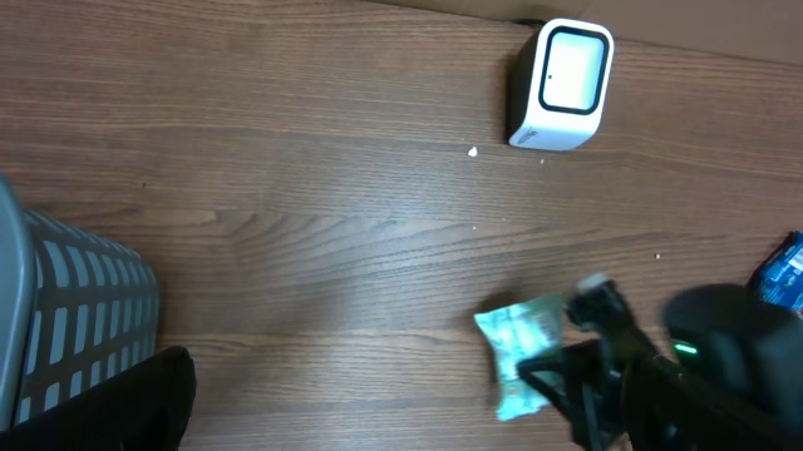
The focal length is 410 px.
Is the teal packet at (x=520, y=327) positioned to the left or right of the gripper in this frame?
Answer:
right
What is the remaining forward travel for the fingers to reach the teal packet at (x=520, y=327)?
Answer:
about 25.5 cm
